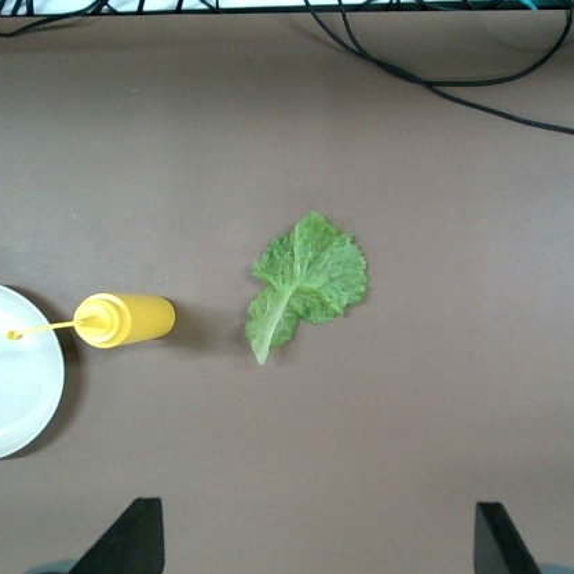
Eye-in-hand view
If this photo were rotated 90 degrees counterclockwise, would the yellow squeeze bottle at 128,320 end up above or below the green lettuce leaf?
below
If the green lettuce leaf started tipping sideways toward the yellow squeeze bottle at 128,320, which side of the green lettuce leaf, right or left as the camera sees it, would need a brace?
left
